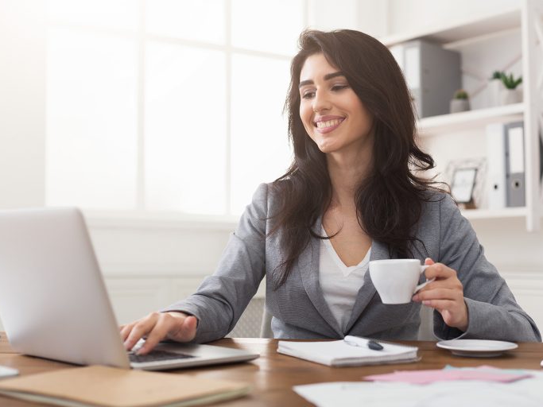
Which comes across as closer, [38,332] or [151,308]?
[38,332]

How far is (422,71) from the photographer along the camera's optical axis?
3136mm

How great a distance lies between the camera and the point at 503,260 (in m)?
3.08

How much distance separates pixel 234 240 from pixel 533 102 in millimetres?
1539

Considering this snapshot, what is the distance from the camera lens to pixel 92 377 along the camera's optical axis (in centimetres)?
86

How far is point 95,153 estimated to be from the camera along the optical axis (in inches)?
123

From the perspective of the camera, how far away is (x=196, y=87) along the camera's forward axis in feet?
11.2

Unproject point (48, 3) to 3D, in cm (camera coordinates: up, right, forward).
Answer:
(85, -94, 303)

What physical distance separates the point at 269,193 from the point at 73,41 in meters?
1.67

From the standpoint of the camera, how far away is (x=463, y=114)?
9.94 feet

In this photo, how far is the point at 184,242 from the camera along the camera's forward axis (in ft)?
10.4

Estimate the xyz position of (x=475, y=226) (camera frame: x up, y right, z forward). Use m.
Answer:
(-0.11, 0.92, 3.21)

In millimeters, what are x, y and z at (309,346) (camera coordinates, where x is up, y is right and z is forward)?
(-233, 62, 1155)

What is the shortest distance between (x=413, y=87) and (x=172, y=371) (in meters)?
2.42

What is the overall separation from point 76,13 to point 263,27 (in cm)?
97

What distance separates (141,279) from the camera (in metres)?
2.98

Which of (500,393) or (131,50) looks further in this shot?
(131,50)

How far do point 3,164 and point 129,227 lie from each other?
0.57m

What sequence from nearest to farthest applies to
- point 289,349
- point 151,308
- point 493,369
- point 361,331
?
1. point 493,369
2. point 289,349
3. point 361,331
4. point 151,308

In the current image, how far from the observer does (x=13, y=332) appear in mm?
1145

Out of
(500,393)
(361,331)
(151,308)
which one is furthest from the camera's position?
(151,308)

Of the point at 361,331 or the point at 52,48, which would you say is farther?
the point at 52,48

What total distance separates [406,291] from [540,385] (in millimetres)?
380
